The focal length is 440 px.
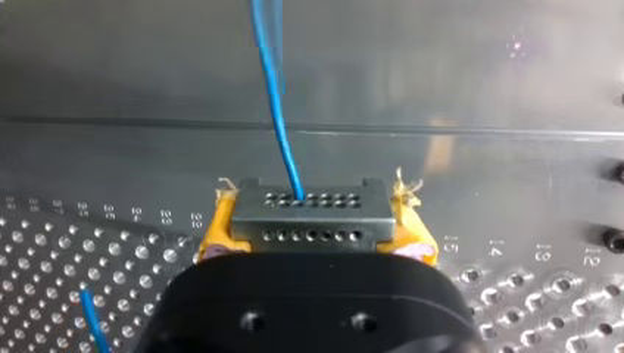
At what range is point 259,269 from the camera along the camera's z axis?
3.27 inches

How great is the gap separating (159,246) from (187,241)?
20mm

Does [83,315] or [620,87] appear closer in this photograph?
[620,87]

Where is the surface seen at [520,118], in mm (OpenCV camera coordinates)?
(90, -27, 190)

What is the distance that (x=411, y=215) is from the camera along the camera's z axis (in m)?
0.130

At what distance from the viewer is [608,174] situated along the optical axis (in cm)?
18.6

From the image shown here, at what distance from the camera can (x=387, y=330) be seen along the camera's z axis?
0.071m

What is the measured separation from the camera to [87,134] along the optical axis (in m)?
0.260

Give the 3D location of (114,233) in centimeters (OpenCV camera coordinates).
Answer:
(-12.2, 3.2, 27.5)

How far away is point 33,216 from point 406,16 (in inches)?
10.38

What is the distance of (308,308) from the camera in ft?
0.245

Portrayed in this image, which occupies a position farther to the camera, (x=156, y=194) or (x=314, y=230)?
(x=156, y=194)

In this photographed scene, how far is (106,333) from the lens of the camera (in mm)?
302

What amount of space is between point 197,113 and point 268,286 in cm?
17.3

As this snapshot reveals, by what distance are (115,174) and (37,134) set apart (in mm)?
58

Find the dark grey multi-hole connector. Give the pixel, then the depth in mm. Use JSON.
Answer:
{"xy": [309, 216], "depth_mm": 117}

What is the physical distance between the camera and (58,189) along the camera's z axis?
278 mm

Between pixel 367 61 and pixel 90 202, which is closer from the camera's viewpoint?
pixel 367 61
